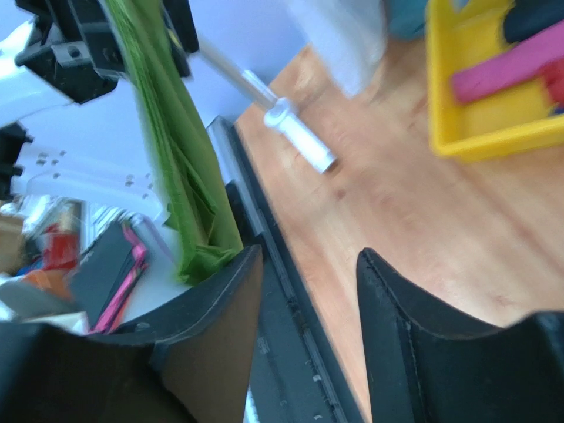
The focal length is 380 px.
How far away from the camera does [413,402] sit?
0.067m

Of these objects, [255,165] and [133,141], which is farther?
[133,141]

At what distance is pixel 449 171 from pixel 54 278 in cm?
288.6

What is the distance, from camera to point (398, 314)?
0.080 meters

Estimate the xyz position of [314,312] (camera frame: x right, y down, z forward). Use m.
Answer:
(0.047, 0.142, 0.532)

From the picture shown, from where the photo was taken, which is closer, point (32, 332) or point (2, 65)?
point (32, 332)

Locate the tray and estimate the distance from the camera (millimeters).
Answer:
[502, 136], 368 millimeters

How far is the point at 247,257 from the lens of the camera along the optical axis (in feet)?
0.430

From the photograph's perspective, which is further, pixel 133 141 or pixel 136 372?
pixel 133 141

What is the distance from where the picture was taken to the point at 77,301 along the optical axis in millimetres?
976

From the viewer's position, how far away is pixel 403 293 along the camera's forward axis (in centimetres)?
9.3

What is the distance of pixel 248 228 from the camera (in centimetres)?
68.2

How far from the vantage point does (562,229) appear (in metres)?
0.359

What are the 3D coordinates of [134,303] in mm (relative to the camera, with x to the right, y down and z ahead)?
(-324, 203, 859)

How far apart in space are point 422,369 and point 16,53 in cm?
40.0

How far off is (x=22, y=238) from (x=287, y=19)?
3.656 metres

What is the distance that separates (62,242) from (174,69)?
3.631 meters

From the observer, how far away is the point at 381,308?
0.095m

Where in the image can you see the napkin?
(175, 158)
